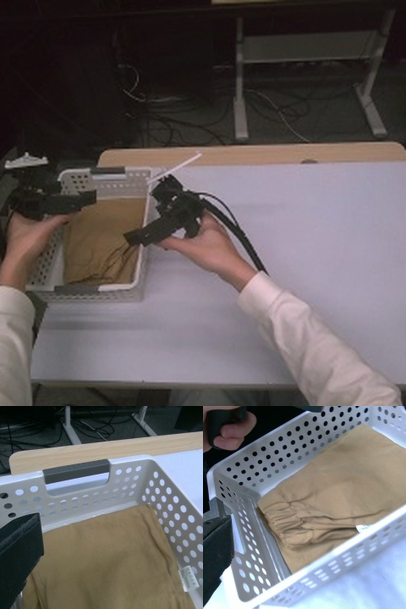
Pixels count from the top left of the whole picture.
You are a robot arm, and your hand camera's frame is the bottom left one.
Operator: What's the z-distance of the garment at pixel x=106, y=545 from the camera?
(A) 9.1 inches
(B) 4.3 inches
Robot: A
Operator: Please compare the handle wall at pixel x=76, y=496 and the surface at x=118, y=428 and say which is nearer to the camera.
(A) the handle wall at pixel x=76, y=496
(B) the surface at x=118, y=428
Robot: A
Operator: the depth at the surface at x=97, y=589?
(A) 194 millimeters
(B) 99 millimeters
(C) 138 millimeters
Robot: A
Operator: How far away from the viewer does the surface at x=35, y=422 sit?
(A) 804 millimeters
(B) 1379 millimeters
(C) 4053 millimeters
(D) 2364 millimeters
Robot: B
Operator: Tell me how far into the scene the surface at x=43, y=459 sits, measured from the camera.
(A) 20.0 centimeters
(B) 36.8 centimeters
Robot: B
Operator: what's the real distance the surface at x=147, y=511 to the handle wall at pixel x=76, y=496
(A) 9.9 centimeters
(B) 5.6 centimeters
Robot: A
